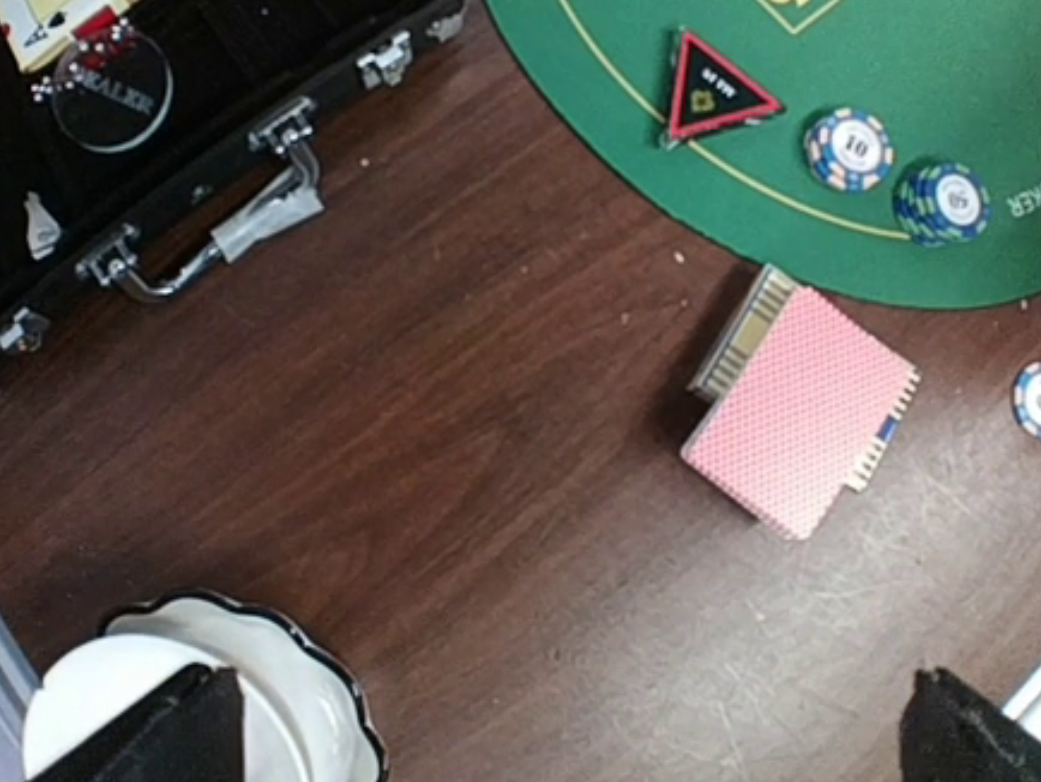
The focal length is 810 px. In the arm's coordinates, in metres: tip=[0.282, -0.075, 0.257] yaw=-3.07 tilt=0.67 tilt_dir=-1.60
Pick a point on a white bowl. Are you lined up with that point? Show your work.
White bowl: at (281, 764)
Spot straight below the gripper: (522, 568)
Gap right in the image ≈ -0.086 m
Gap up in the image ≈ -0.069 m
Image right, in the arm's axes = (cos(yaw), sin(yaw)) = (cos(-3.07), sin(-3.07)) = (-0.997, -0.072)
Image up, in the arm's axes = (-sin(yaw), cos(yaw)) = (0.072, -0.997)
Move = gap right * image right + gap up * image up = -0.086 * (-0.997, -0.072) + (-0.069) * (0.072, -0.997) = (0.081, 0.075) m
New position = tip + move = (0.282, -0.075) + (0.081, 0.075) = (0.363, 0.000) m
Distance to move = sqrt(0.081^2 + 0.075^2) = 0.110 m
Lined up (within 0.02 m)? 0.110 >= 0.02, so no
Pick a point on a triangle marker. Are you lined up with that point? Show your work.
Triangle marker: at (718, 92)
Spot straight below the gripper: (522, 568)
Gap right in the image ≈ 0.091 m
Gap up in the image ≈ 0.221 m
Image right, in the arm's axes = (cos(yaw), sin(yaw)) = (cos(-3.07), sin(-3.07)) = (-0.997, -0.072)
Image up, in the arm's axes = (-sin(yaw), cos(yaw)) = (0.072, -0.997)
Move = gap right * image right + gap up * image up = 0.091 * (-0.997, -0.072) + 0.221 * (0.072, -0.997) = (-0.075, -0.227) m
New position = tip + move = (0.282, -0.075) + (-0.075, -0.227) = (0.207, -0.302) m
Distance to move = sqrt((-0.075)^2 + (-0.227)^2) = 0.239 m
Lined up (within 0.02 m)? 0.239 >= 0.02, so no
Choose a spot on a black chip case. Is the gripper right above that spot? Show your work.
Black chip case: at (267, 20)
Spot straight below the gripper: (522, 568)
Gap right in the image ≈ -0.127 m
Gap up in the image ≈ 0.245 m
Image right, in the arm's axes = (cos(yaw), sin(yaw)) = (cos(-3.07), sin(-3.07)) = (-0.997, -0.072)
Image up, in the arm's axes = (-sin(yaw), cos(yaw)) = (0.072, -0.997)
Move = gap right * image right + gap up * image up = -0.127 * (-0.997, -0.072) + 0.245 * (0.072, -0.997) = (0.144, -0.235) m
New position = tip + move = (0.282, -0.075) + (0.144, -0.235) = (0.426, -0.310) m
Distance to move = sqrt(0.144^2 + (-0.235)^2) = 0.276 m
Lined up (within 0.02 m)? 0.276 >= 0.02, so no
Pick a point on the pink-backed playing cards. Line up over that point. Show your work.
Pink-backed playing cards: at (802, 408)
Spot straight below the gripper: (522, 568)
Gap right in the image ≈ 0.114 m
Gap up in the image ≈ 0.066 m
Image right, in the arm's axes = (cos(yaw), sin(yaw)) = (cos(-3.07), sin(-3.07)) = (-0.997, -0.072)
Image up, in the arm's axes = (-sin(yaw), cos(yaw)) = (0.072, -0.997)
Move = gap right * image right + gap up * image up = 0.114 * (-0.997, -0.072) + 0.066 * (0.072, -0.997) = (-0.109, -0.074) m
New position = tip + move = (0.282, -0.075) + (-0.109, -0.074) = (0.173, -0.149) m
Distance to move = sqrt((-0.109)^2 + (-0.074)^2) = 0.132 m
Lined up already (within 0.02 m)? 0.132 >= 0.02, so no
